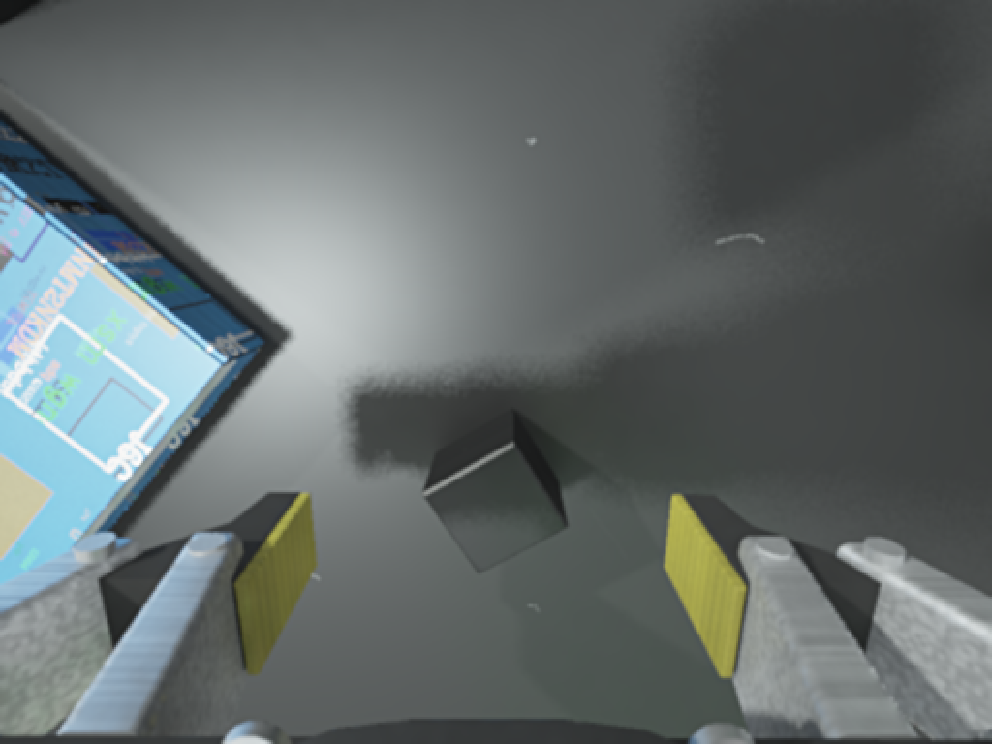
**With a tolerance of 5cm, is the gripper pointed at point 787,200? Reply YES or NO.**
NO

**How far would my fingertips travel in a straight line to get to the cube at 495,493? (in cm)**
The gap between the jaw tips and the cube at 495,493 is about 1.1cm.

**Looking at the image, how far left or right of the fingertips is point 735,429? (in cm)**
Seen from the wrist camera, point 735,429 is offset from the fingertips by 5.6cm right.

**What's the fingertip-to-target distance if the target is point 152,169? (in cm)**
Right now, point 152,169 is 10.2cm from the gripper tips.

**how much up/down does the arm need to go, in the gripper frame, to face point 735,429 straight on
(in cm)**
Relative to where the jaws point in the wrist view, point 735,429 is 0.7cm up.

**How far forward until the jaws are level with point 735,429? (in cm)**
In the pointing direction, the distance still to close between the jaws and point 735,429 is 3.0cm.

